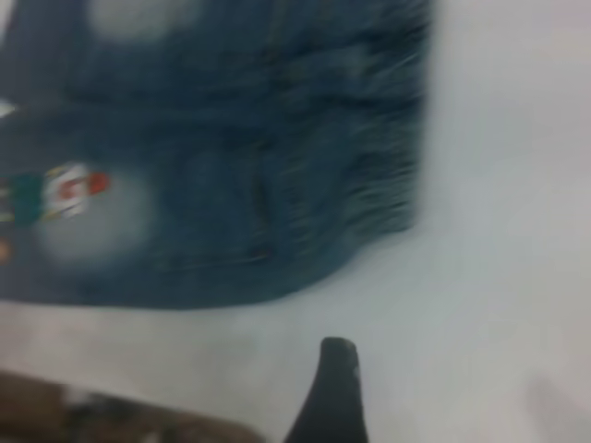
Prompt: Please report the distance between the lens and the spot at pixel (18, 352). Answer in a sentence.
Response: The spot at pixel (18, 352) appears at a camera distance of 21.9 in.

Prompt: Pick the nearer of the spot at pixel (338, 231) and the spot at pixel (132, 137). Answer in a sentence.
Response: Between the spot at pixel (338, 231) and the spot at pixel (132, 137), the one more in the foreground is the spot at pixel (338, 231).

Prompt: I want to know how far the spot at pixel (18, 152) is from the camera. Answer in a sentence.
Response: The spot at pixel (18, 152) has a depth from the camera of 23.9 in.

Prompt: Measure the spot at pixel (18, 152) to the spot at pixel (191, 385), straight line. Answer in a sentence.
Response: The distance from the spot at pixel (18, 152) to the spot at pixel (191, 385) is 12.8 in.

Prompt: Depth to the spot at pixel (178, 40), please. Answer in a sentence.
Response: The spot at pixel (178, 40) sits 20.8 in from the camera.

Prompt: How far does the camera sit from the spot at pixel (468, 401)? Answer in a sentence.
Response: Looking through the camera, the spot at pixel (468, 401) is about 15.4 in away.

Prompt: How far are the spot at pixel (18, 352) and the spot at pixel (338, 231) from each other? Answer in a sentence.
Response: The 3D distance between the spot at pixel (18, 352) and the spot at pixel (338, 231) comes to 13.8 in.

